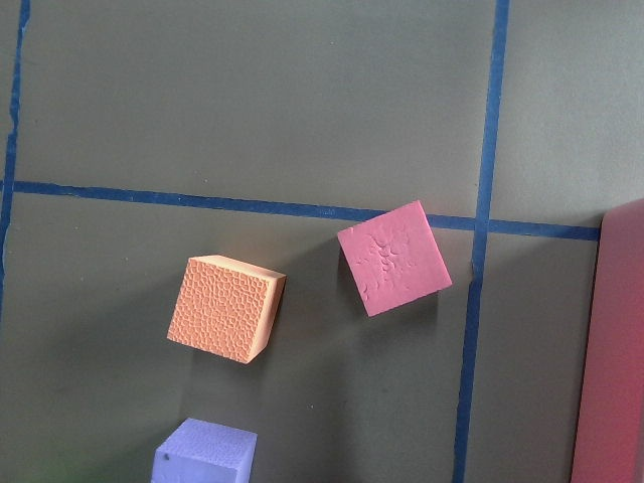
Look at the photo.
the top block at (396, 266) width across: 2.3 in
